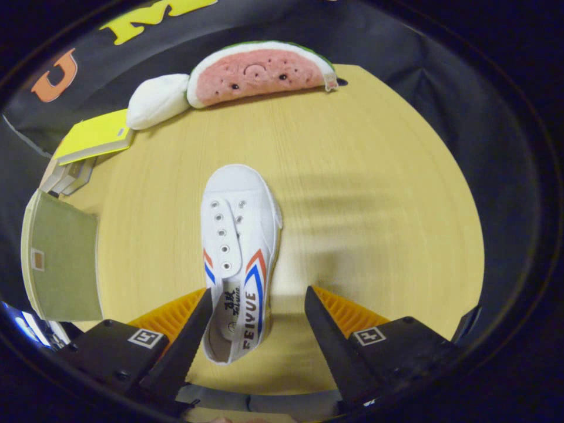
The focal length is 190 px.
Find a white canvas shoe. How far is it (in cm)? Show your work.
Location: (241, 215)
Edges: (204, 264), (273, 264)
Apparent size = 273 - 204 = 69 px
Physical size: about 6.6 cm
Depth = focal length * physical size / apparent size = 190 * 6.6 / 69 = 18.2 cm
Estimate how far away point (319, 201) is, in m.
0.23
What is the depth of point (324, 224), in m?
0.21
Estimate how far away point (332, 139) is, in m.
0.26
